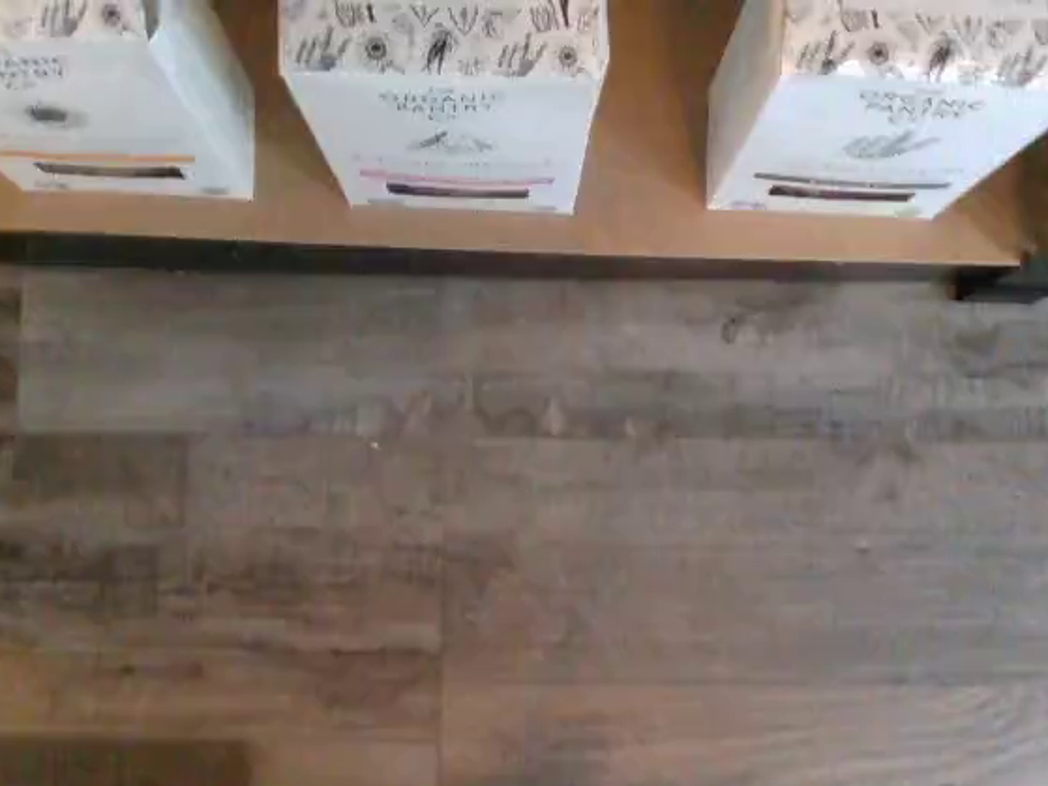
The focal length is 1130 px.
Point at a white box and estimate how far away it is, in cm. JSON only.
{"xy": [447, 104], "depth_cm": 44.6}
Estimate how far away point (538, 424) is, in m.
0.665
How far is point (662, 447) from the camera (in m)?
0.667
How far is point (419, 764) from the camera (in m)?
0.646
